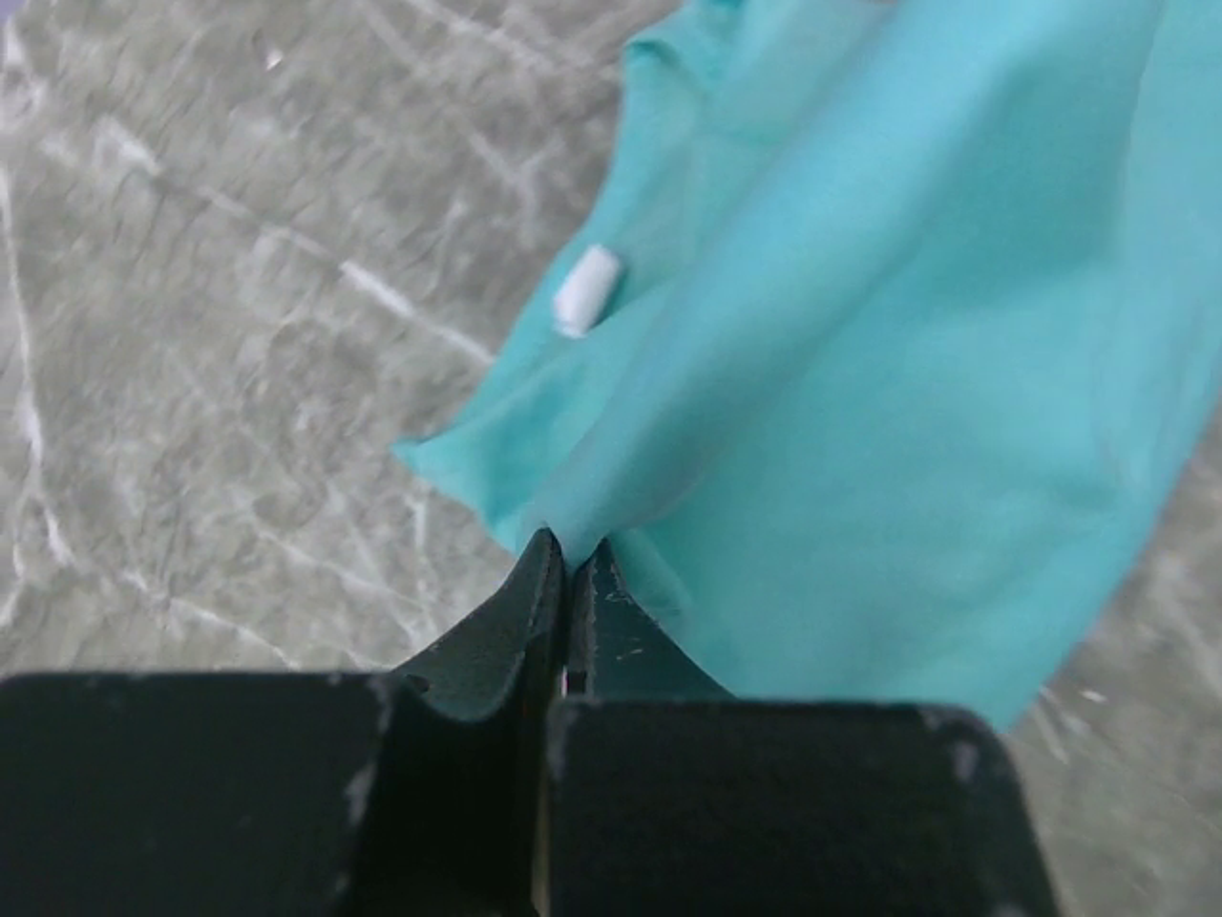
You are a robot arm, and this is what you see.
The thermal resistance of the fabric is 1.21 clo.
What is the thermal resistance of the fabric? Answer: The thermal resistance of the fabric is 1.21 clo.
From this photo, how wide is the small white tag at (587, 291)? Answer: ~0.016m
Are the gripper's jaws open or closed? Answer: Closed, pinching the fabric
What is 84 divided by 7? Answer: 84 divided by 7 is 12.
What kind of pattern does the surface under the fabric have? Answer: It has a marble-like pattern with white veins running through grey.
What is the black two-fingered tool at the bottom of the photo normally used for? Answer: Gripping and picking things up
